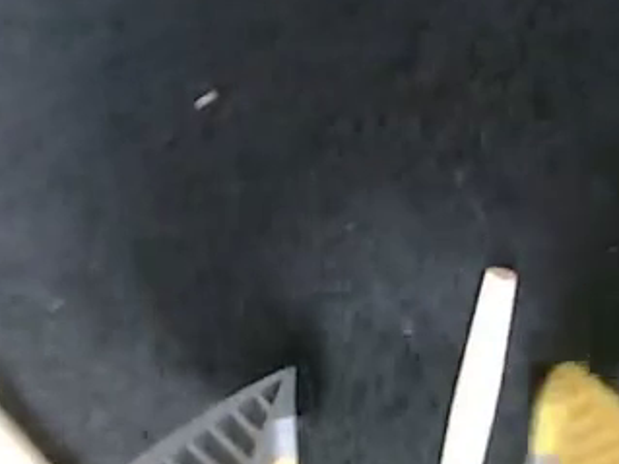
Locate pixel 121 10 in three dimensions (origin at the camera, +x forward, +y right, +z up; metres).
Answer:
(0.096, -0.020, 0.024)

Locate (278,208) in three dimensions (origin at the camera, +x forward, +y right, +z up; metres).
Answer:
(0.107, -0.004, 0.003)

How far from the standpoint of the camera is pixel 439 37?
9.7 cm

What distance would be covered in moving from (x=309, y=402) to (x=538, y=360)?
3.1 cm

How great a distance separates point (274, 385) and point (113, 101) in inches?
1.65

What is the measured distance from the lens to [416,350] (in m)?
0.116

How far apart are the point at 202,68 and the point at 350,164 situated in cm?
2.0

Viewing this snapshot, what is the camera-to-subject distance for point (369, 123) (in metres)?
0.102

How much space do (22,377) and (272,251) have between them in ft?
0.124

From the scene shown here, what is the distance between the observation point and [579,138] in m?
0.103

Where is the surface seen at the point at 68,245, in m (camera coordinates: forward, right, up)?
(0.109, -0.029, -0.002)

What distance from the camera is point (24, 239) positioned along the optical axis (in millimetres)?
108

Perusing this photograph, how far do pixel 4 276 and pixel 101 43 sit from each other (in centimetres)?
3.2

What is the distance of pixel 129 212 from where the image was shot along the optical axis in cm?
10.7

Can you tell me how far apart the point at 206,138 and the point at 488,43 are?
3.4 centimetres

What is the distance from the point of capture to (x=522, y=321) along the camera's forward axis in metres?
0.114

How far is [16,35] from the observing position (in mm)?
97

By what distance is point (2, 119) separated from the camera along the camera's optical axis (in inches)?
3.99
